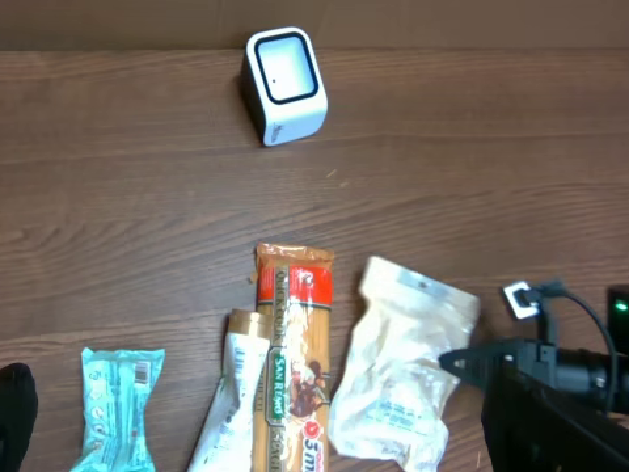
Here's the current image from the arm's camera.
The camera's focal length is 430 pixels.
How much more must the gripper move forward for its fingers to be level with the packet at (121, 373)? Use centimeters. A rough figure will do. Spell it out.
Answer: Twenty-six centimetres
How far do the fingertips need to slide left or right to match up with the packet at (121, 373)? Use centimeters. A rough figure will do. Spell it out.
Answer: Left thirteen centimetres
